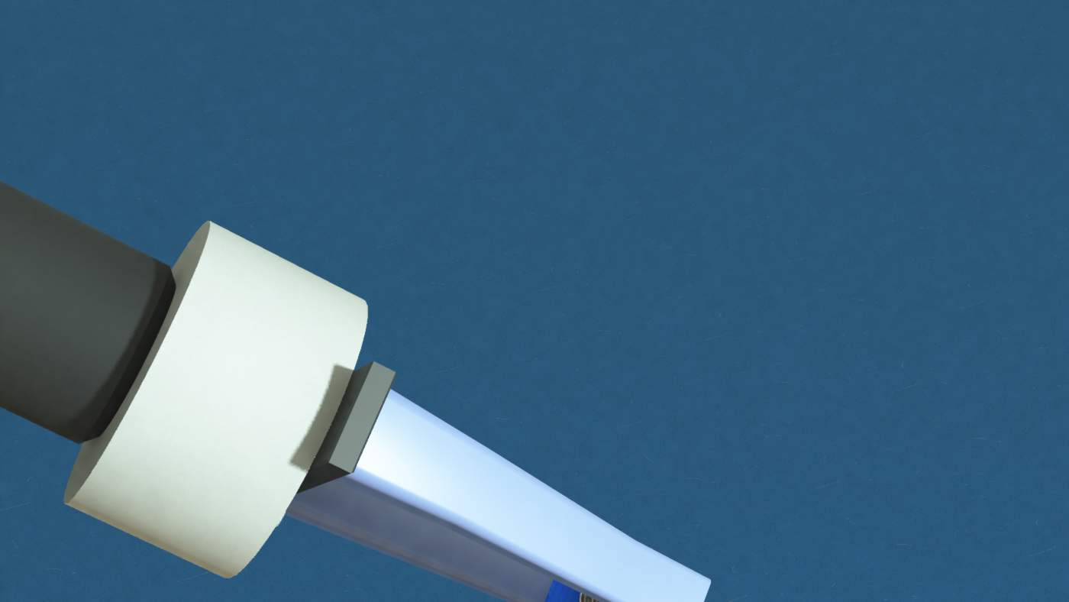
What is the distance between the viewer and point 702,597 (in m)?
0.443

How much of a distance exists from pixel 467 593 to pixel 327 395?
1.770 metres

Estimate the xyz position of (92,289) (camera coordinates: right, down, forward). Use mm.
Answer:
(-90, -2, 411)

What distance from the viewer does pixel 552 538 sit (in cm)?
42.7

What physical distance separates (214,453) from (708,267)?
2448mm

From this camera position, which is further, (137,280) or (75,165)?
(75,165)

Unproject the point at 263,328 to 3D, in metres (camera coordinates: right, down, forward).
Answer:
(-0.055, 0.006, 0.410)

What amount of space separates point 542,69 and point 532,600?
3040 mm

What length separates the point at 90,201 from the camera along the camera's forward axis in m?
2.995

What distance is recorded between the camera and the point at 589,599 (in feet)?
1.549

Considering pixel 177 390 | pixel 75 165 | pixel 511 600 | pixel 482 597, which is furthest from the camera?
pixel 75 165

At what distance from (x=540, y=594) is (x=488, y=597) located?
66.74 inches

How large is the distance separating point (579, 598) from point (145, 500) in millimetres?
113

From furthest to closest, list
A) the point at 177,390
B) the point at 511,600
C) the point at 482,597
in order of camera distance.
the point at 482,597 → the point at 511,600 → the point at 177,390

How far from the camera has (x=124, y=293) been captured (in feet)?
1.357

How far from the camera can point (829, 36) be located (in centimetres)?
364.0

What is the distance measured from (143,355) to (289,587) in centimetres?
178.2

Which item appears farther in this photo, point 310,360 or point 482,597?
point 482,597

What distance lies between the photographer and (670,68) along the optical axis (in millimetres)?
3492

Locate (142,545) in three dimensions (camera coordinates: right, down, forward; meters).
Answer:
(-0.431, 0.269, 2.226)

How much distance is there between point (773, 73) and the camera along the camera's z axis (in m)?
3.477

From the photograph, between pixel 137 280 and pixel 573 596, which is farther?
pixel 573 596

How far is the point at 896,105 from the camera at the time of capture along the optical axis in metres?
3.359
